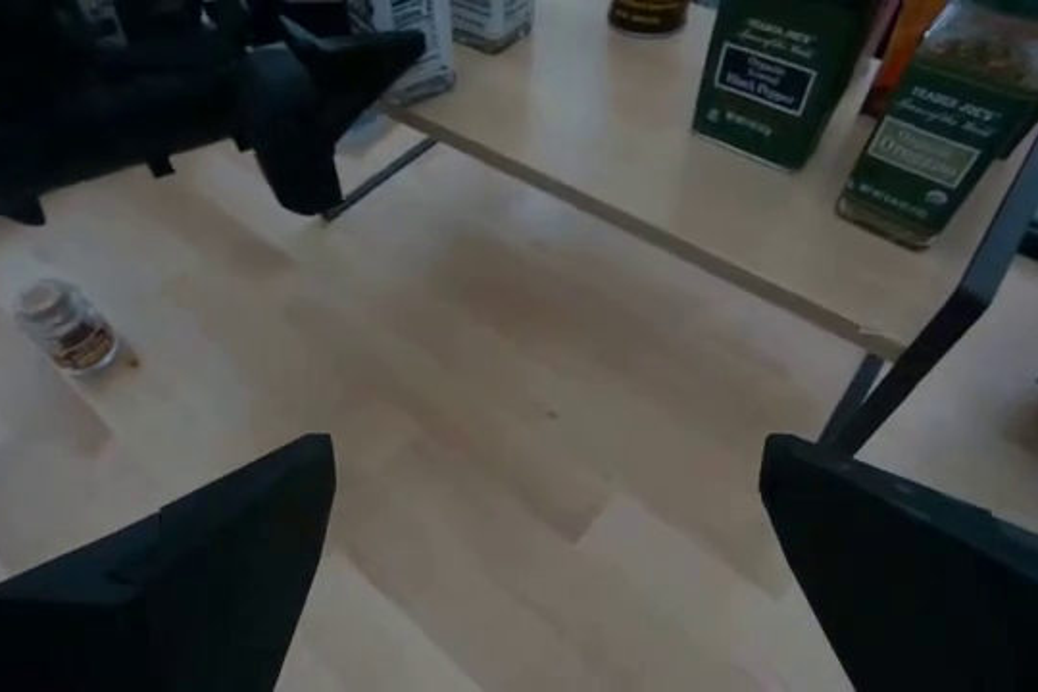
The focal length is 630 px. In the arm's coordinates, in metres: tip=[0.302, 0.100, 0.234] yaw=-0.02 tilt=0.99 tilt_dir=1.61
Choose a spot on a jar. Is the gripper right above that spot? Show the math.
Jar: pixel (998, 41)
Going straight down, the gripper lands at: (555, 675)
Offset right in the picture ≈ 0.157 m
Offset up in the picture ≈ 0.155 m
Picture right, in the arm's axes = (cos(yaw), sin(yaw)) = (cos(-0.02), sin(-0.02)) = (1.000, -0.020)
Picture up, in the arm's axes = (-sin(yaw), cos(yaw)) = (0.020, 1.000)
Move = offset right · picture right + offset up · picture up = 0.157 · (1.000, -0.020) + 0.155 · (0.020, 1.000) = (0.160, 0.152) m
Goal = tip + move = (0.302, 0.100) + (0.160, 0.152) = (0.462, 0.252) m
Length of the move = √(0.160² + 0.152²) = 0.221 m
Lined up (within 0.02 m)? 0.221 ≥ 0.02, so no
